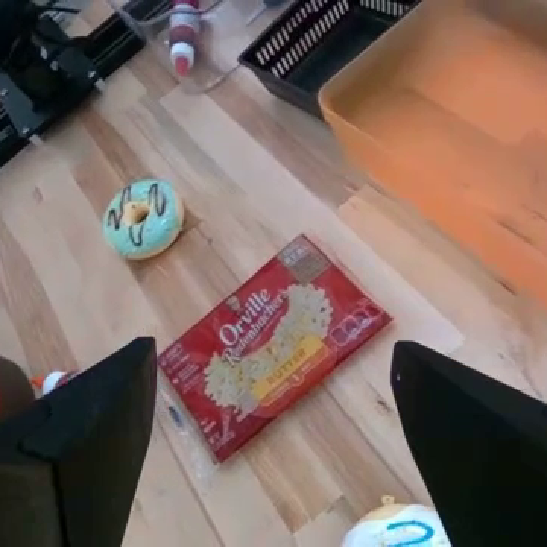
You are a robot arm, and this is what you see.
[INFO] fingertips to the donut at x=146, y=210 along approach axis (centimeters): 37.2
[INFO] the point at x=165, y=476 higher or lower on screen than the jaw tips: lower
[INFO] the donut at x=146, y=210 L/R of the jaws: left
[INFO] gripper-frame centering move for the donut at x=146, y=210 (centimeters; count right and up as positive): -9.1, -5.3
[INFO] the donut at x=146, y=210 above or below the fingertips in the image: above
